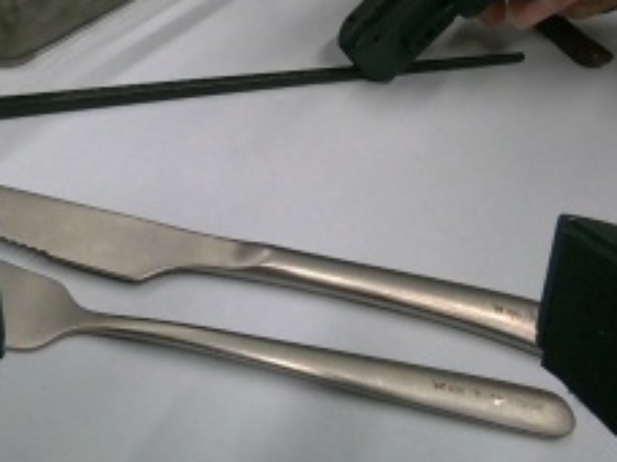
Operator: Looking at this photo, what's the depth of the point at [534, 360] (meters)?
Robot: 0.182
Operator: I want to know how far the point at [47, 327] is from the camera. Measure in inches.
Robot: 5.8
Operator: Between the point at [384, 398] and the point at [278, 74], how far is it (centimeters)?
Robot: 13.7
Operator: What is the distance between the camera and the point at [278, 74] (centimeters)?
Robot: 23.9
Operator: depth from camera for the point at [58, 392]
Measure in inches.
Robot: 5.4
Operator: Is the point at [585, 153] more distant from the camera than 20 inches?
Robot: No
